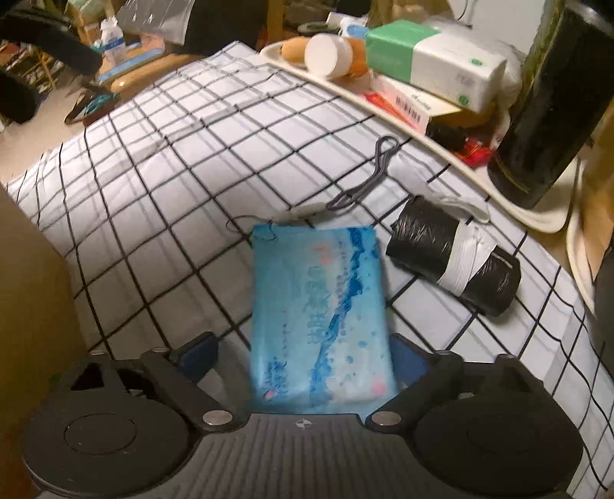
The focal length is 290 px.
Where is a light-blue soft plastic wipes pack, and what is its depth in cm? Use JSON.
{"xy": [321, 354], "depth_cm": 12.6}
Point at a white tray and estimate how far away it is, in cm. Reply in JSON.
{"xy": [548, 217], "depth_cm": 19.4}
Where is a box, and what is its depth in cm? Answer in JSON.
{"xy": [444, 65], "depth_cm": 18.8}
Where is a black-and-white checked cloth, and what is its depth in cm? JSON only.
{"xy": [137, 200], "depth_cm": 20.8}
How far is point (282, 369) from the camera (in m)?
0.124
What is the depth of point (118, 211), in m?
0.202
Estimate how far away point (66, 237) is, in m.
0.189
